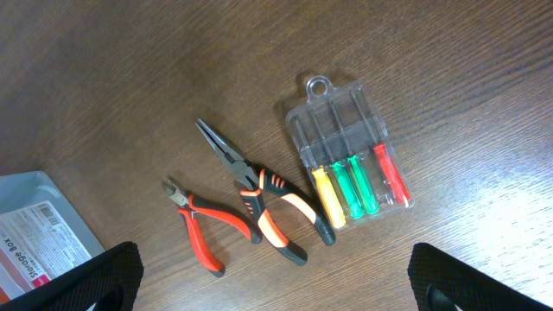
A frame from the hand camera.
Tool tip moves 10cm along its heading. Still short of the pliers at (265,181) afterwards?
yes
